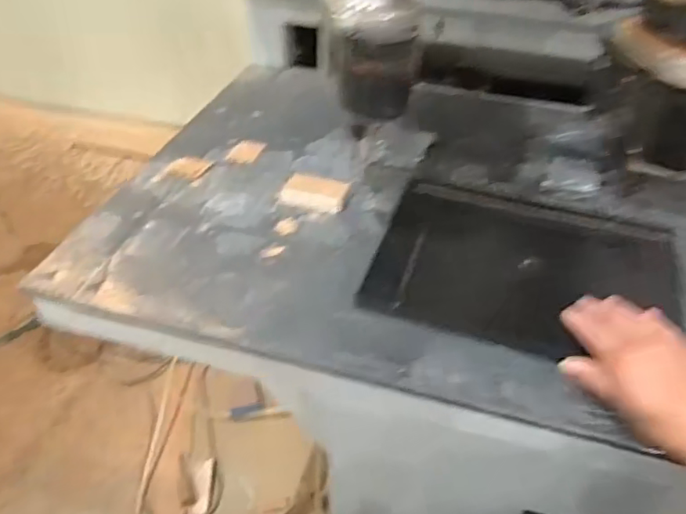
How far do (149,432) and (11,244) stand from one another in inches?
35.89

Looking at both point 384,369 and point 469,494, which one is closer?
point 384,369

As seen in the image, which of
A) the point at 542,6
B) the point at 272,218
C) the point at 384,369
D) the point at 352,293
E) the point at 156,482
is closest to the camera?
the point at 384,369

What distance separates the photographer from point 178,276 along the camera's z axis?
554mm

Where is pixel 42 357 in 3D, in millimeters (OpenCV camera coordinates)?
(-707, 237, 1324)

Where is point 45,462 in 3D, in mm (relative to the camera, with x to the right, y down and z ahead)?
(-650, 448, 1227)

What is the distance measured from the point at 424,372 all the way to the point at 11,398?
3.973 ft

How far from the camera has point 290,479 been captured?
1.231 m

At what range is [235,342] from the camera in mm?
498

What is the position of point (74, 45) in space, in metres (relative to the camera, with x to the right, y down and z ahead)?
(-1.107, -0.874, 2.322)

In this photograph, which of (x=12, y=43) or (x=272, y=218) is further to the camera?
(x=12, y=43)

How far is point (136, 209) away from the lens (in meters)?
0.638

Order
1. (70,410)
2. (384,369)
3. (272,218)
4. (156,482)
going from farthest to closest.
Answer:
(70,410)
(156,482)
(272,218)
(384,369)

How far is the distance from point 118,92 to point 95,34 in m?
0.254

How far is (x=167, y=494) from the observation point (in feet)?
3.729

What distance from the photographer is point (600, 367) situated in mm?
446

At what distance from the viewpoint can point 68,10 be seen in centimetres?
218.7

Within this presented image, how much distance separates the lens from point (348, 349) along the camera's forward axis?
1.605ft

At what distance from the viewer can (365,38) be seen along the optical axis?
47.1 cm

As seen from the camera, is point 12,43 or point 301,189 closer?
point 301,189

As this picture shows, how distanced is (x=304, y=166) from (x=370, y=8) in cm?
23.5

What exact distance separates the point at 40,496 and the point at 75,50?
185.7cm

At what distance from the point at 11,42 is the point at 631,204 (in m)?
2.528
